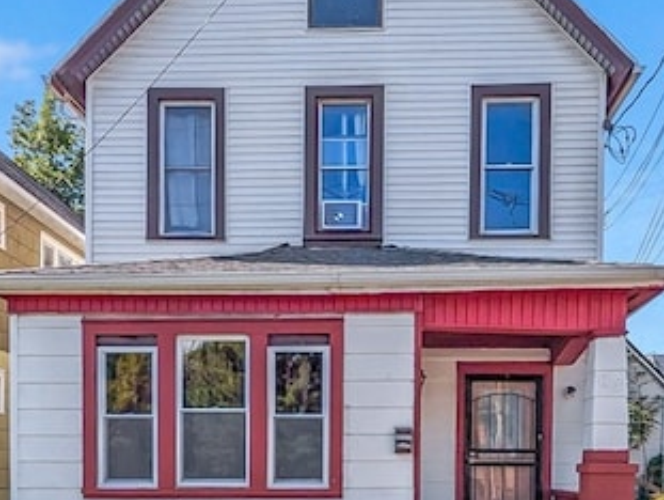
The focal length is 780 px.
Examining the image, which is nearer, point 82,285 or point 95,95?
point 82,285

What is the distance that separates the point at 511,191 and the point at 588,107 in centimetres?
120

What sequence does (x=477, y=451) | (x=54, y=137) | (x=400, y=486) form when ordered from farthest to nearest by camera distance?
(x=54, y=137) → (x=477, y=451) → (x=400, y=486)

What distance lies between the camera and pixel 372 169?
8568 mm

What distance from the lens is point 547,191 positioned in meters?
8.46

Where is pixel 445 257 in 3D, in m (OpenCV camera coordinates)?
(1.13, 0.09, 7.99)

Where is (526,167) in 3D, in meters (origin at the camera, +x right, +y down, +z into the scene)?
(2.07, -0.86, 8.57)

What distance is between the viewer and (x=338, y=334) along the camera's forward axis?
6.89 m

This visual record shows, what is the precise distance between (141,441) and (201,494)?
28.8 inches

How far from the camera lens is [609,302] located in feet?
22.1

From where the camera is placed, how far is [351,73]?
28.4ft

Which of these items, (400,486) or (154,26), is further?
(154,26)

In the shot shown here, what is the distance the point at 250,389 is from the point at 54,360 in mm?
1786

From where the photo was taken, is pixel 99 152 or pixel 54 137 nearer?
pixel 99 152

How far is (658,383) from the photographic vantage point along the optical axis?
77.2 ft

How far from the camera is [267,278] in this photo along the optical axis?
668 centimetres

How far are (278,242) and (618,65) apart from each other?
4016 millimetres

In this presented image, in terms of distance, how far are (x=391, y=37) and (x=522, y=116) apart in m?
1.65

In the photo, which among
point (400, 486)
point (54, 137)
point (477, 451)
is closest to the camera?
point (400, 486)

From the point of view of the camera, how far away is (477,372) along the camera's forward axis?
8419mm

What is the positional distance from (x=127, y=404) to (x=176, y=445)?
1.94 feet

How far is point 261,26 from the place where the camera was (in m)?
8.69

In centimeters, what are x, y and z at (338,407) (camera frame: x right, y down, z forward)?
(5, 138, 683)
